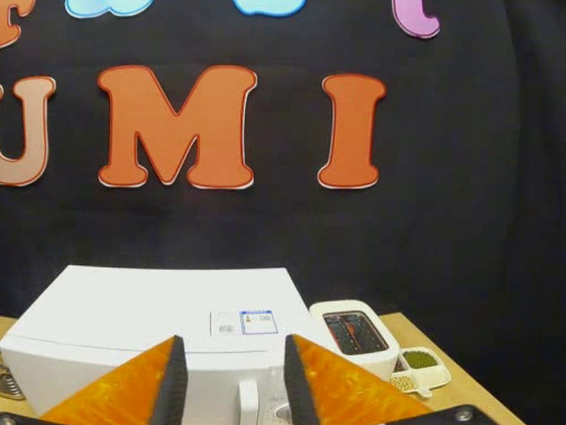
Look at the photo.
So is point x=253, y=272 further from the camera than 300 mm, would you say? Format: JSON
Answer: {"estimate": true}
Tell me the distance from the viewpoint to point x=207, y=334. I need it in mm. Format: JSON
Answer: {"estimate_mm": 405}
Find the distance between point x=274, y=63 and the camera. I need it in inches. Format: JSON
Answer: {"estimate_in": 29.6}
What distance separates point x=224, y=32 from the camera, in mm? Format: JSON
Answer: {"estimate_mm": 713}
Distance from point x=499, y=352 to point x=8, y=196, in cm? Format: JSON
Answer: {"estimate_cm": 151.9}
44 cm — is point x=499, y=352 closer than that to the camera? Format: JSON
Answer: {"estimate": false}
